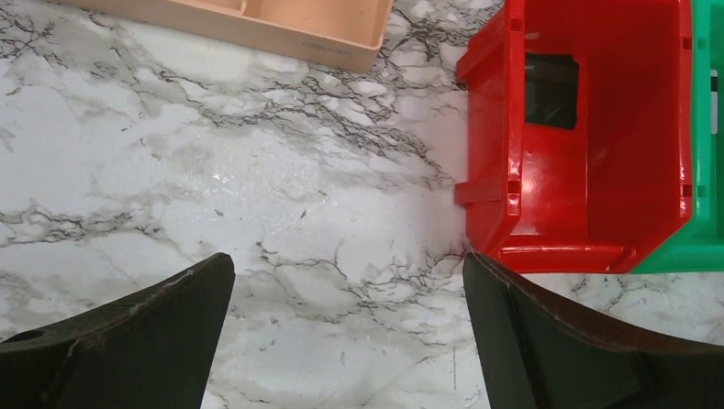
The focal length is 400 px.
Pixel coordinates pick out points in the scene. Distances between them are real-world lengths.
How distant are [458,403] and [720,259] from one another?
0.708 ft

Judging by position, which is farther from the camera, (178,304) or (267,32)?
(267,32)

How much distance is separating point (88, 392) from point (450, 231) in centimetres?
24.6

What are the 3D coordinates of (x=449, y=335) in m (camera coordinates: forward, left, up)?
(0.286, -0.064, -0.095)

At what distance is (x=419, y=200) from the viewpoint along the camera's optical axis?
28.6cm

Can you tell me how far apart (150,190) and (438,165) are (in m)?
0.196

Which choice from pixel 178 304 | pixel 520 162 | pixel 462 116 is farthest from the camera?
pixel 462 116

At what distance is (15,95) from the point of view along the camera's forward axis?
9.83 inches

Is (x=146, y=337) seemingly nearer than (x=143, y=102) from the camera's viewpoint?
Yes

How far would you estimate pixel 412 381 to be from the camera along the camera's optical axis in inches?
11.07

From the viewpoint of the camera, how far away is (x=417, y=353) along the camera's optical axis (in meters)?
0.282

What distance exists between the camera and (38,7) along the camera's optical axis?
25.3 centimetres

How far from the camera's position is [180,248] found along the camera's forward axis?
0.261 metres

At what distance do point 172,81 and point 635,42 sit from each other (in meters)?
0.310

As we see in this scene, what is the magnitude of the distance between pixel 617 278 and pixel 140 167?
1.178 feet

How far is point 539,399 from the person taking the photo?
0.282ft

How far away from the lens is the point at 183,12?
23.7 centimetres

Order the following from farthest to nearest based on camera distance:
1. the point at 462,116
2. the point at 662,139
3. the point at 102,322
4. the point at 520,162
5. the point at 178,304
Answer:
the point at 462,116
the point at 662,139
the point at 520,162
the point at 178,304
the point at 102,322

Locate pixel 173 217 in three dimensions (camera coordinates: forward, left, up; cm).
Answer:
(26.1, 12.3, -0.9)

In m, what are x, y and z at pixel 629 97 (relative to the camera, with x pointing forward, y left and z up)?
(0.267, -0.183, 0.073)

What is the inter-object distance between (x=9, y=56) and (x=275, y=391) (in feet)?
0.890

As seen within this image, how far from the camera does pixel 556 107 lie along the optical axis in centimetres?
30.1

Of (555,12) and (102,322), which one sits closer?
(102,322)
